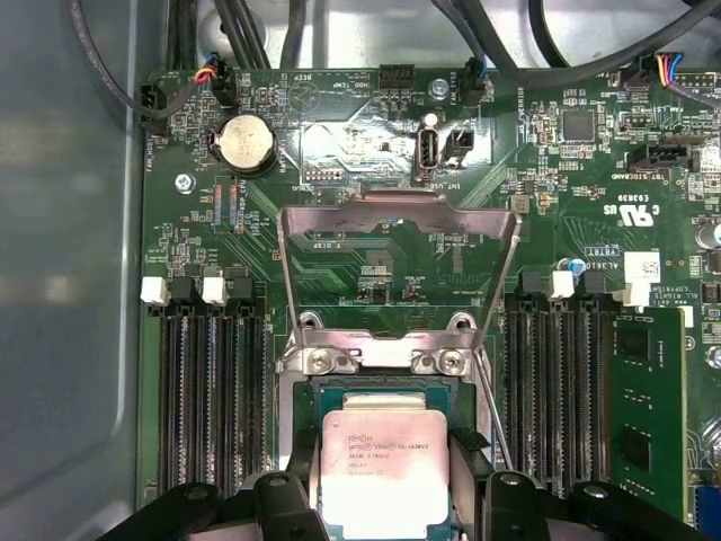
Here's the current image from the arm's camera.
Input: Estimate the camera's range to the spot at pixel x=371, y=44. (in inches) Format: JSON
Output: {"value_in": 7.2}
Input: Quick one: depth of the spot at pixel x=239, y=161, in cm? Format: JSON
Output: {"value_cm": 16.0}
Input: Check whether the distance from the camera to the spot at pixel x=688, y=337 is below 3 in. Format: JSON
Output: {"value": false}
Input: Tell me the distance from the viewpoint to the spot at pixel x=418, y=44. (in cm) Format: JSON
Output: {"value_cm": 18.2}
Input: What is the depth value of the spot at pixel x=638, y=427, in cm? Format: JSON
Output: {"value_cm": 14.1}
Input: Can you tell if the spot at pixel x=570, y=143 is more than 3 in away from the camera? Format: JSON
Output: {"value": true}
